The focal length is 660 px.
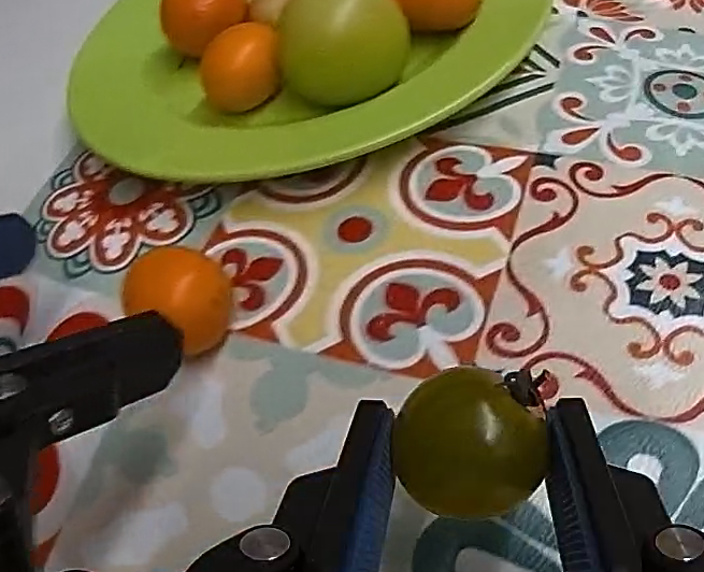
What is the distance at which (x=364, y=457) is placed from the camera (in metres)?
0.097

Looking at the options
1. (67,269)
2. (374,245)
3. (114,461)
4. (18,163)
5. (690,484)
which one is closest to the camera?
(690,484)

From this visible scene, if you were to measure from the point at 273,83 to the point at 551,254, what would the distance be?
121 mm

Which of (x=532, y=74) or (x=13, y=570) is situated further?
(x=532, y=74)

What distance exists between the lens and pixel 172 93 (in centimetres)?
27.0

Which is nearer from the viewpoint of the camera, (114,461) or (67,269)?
(114,461)

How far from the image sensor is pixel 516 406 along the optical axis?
0.105 meters

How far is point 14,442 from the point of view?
0.312ft

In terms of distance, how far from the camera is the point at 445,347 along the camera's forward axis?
180 millimetres

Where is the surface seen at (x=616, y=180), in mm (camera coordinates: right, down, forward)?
(85, -34, 201)

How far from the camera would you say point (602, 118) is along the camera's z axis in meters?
0.219

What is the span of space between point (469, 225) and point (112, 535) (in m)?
0.141

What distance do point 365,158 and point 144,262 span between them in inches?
3.41

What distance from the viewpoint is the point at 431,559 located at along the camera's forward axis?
0.148 m

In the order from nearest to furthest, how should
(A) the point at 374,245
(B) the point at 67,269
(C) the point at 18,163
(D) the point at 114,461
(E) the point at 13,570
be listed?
1. (E) the point at 13,570
2. (D) the point at 114,461
3. (A) the point at 374,245
4. (B) the point at 67,269
5. (C) the point at 18,163

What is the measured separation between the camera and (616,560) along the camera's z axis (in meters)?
0.069

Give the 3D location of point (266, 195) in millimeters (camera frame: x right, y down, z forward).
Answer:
(-30, -31, 229)

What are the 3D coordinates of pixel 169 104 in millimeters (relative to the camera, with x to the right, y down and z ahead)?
(-78, -73, 263)

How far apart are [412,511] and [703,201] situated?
0.431ft

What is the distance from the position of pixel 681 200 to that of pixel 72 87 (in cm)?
25.0

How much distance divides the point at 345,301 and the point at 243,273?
0.037 m

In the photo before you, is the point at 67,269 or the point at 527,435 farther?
the point at 67,269

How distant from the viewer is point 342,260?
0.205 meters
